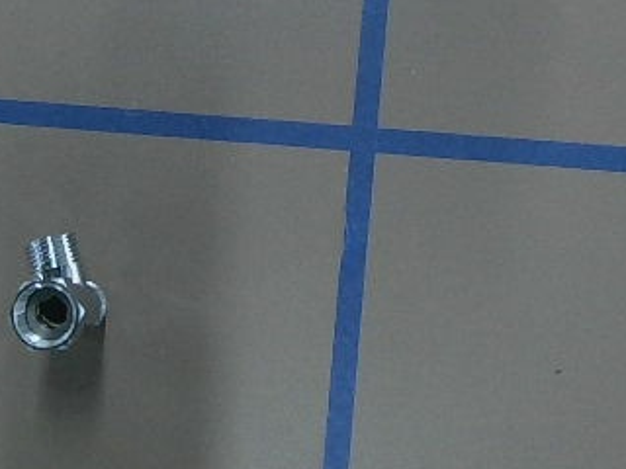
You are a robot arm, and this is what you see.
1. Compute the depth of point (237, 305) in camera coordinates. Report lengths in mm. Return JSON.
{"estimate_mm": 361}
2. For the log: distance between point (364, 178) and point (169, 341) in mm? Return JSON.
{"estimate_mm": 101}
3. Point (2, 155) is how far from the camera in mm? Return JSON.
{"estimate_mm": 356}
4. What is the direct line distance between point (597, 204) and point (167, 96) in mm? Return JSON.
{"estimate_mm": 173}
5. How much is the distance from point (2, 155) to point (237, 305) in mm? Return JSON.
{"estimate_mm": 114}
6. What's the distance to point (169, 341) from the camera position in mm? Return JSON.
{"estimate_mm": 361}
